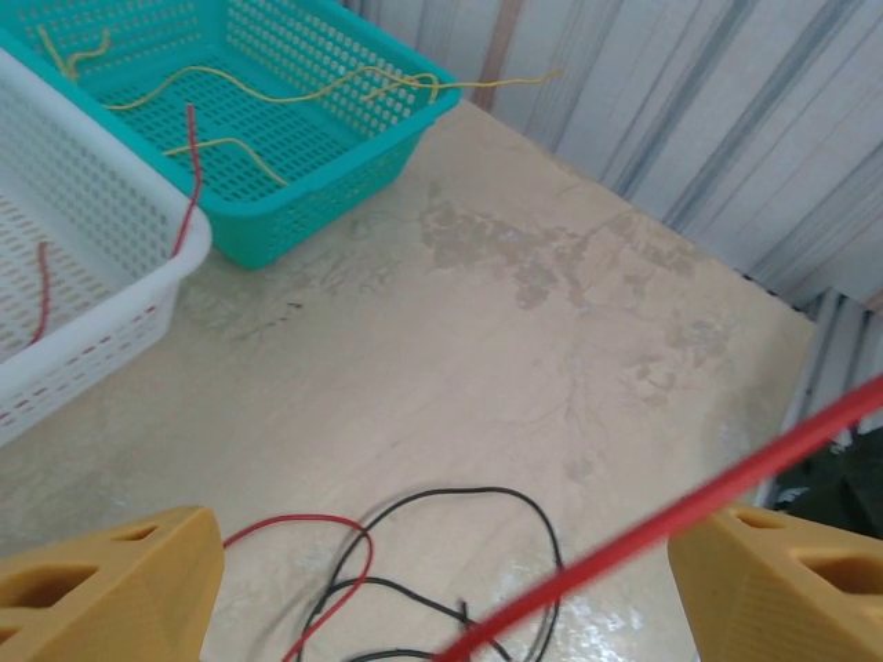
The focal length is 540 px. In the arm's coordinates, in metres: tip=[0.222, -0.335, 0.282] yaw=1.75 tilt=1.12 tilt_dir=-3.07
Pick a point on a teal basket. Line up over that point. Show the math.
Teal basket: pixel (268, 213)
Where the gripper would land: below the image
Offset right in the image ≈ -0.080 m
Offset up in the image ≈ 0.236 m
Image right, in the arm's axes = (cos(yaw), sin(yaw)) = (cos(1.75), sin(1.75)) = (-0.178, 0.984)
Image up, in the arm's axes = (-sin(yaw), cos(yaw)) = (-0.984, -0.178)
Move = offset right × image right + offset up × image up = -0.080 × (-0.178, 0.984) + 0.236 × (-0.984, -0.178) = (-0.218, -0.121) m
Target = tip + move = (0.222, -0.335) + (-0.218, -0.121) = (0.004, -0.456) m
Length of the move = √((-0.218)² + (-0.121)²) = 0.249 m
Lined up before moving (within 0.02 m)? 0.249 ≥ 0.02, so no
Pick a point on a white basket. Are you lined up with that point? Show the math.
White basket: pixel (77, 192)
Where the gripper would land: below the image
Offset right in the image ≈ -0.226 m
Offset up in the image ≈ 0.282 m
Image right, in the arm's axes = (cos(yaw), sin(yaw)) = (cos(1.75), sin(1.75)) = (-0.178, 0.984)
Image up, in the arm's axes = (-sin(yaw), cos(yaw)) = (-0.984, -0.178)
Move = offset right × image right + offset up × image up = -0.226 × (-0.178, 0.984) + 0.282 × (-0.984, -0.178) = (-0.237, -0.273) m
Target = tip + move = (0.222, -0.335) + (-0.237, -0.273) = (-0.015, -0.608) m
Length of the move = √((-0.237)² + (-0.273)²) = 0.362 m
Lined up (within 0.02 m)? 0.362 ≥ 0.02, so no
